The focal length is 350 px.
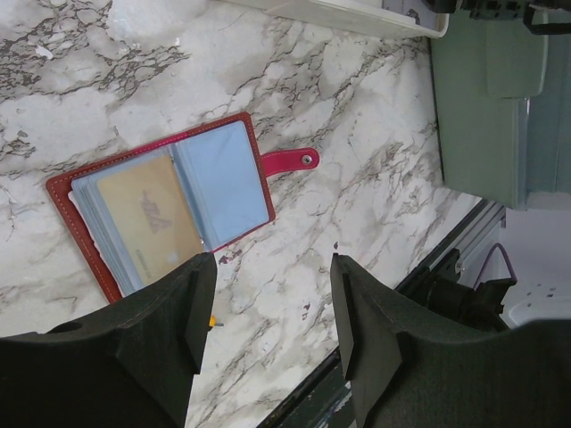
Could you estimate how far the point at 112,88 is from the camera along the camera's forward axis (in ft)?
0.76

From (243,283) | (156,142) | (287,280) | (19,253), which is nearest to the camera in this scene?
(19,253)

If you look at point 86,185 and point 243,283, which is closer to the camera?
point 86,185

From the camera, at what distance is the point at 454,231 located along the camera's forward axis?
2.091 feet

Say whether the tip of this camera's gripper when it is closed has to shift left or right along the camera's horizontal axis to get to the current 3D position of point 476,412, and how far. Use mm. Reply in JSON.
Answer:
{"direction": "right", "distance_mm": 30}

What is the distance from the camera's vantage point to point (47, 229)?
22.4cm

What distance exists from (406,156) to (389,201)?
0.07 m

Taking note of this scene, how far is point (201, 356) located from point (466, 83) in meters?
0.46

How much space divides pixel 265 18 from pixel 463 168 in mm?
365

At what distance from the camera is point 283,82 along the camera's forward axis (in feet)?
1.05

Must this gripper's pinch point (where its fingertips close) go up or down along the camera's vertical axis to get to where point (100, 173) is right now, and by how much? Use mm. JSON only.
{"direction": "up", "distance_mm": 48}

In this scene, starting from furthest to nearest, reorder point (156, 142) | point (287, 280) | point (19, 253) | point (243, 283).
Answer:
point (287, 280)
point (243, 283)
point (156, 142)
point (19, 253)

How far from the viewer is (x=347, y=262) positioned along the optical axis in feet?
0.43

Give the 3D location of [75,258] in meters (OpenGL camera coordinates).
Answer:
(-0.146, -0.027, -0.238)

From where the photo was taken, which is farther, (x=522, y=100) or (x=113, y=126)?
(x=522, y=100)

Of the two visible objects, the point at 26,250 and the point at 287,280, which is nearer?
the point at 26,250

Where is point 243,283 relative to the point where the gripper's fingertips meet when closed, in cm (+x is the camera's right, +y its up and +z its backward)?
(-3.7, -4.4, -18.9)

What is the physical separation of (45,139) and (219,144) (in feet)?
0.38

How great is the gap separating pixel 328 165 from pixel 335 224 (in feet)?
0.23

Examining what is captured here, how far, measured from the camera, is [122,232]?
242 millimetres

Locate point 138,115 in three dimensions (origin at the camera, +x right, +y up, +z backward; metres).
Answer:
(-0.106, 0.073, -0.246)

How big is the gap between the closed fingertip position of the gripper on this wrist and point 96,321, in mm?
81

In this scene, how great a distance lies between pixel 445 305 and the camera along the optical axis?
556mm

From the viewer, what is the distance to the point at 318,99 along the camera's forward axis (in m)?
0.35

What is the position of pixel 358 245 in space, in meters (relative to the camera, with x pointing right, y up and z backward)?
(0.089, -0.035, -0.447)

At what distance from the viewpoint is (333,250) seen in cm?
41.6

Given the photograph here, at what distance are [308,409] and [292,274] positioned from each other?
20.1cm
